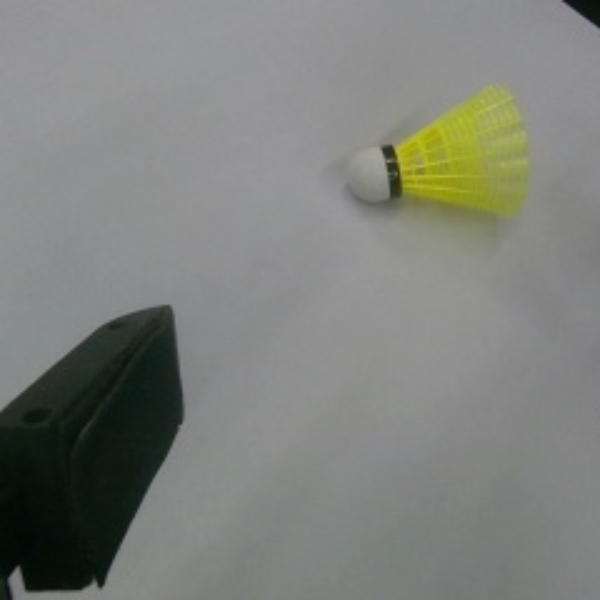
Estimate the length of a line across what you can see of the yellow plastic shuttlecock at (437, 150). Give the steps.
Actual size ≈ 7.7 cm
Endpoints: (361, 150), (526, 150)
Size in the image = 526 - 361 = 165 px
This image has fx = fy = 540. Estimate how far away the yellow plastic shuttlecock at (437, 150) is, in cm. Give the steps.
Distance from the camera = focal length · actual size / size in the image = 540 · 7.7 / 165 = 25.2 cm
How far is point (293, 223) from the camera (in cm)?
26.1
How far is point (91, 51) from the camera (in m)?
0.279
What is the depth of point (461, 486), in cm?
22.1
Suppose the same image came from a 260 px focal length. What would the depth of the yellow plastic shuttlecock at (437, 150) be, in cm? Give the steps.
Distance from the camera = focal length · actual size / size in the image = 260 · 7.7 / 165 = 12.1 cm
